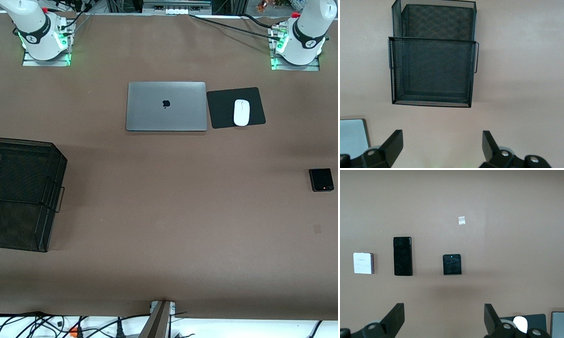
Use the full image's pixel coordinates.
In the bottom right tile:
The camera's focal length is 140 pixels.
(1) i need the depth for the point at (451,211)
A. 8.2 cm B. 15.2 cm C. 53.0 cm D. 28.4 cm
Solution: C
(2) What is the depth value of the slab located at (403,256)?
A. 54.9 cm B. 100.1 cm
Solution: A
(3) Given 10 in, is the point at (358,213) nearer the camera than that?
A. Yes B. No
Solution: B
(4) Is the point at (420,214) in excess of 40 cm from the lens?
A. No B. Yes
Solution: B
